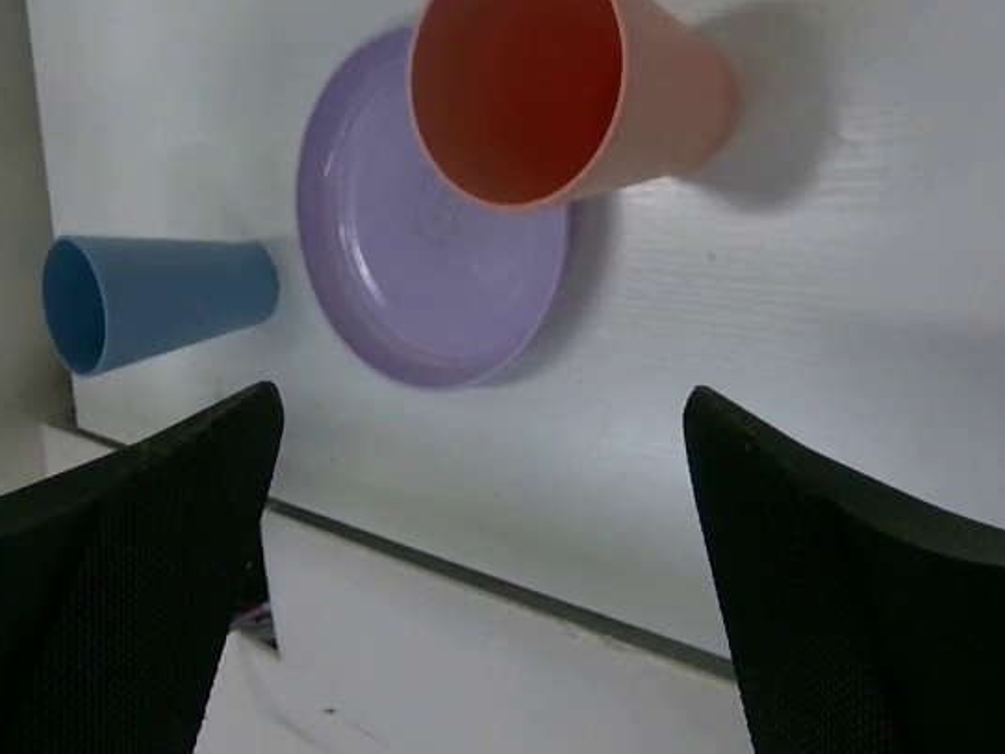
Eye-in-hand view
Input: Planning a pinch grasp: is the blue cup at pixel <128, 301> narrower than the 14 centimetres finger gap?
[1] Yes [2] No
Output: 1
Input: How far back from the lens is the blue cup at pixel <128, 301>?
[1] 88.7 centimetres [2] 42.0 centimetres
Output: 2
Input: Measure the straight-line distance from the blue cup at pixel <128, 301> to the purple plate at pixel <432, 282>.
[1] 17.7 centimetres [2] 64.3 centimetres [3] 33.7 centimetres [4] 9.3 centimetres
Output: 1
